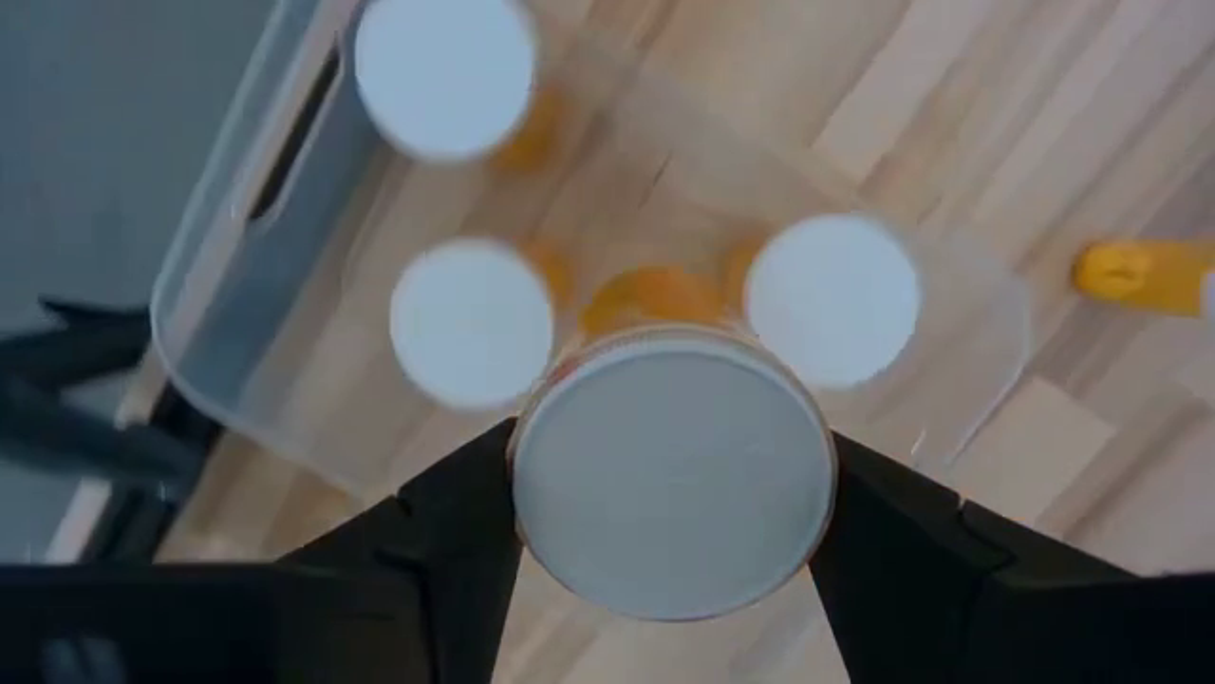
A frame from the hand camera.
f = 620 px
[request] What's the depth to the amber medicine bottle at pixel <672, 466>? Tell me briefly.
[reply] The amber medicine bottle at pixel <672, 466> is at a depth of 76 mm.
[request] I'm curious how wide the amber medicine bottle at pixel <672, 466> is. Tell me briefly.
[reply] The real-world width of the amber medicine bottle at pixel <672, 466> is close to 42 mm.
